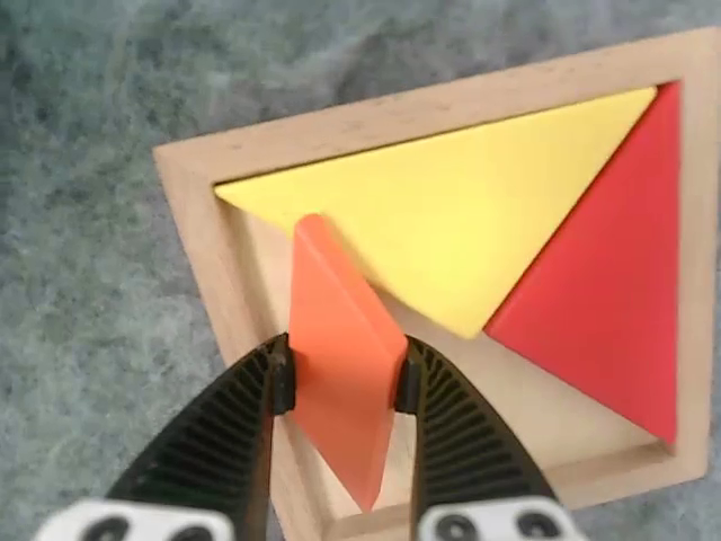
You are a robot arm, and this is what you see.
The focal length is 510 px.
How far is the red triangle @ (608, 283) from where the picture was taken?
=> 132 mm
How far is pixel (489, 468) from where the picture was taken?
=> 86 mm
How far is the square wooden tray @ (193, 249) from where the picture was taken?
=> 120 mm
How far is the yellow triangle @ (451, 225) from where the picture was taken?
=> 122 mm
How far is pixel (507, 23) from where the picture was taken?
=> 120 mm
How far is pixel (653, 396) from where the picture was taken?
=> 145 mm
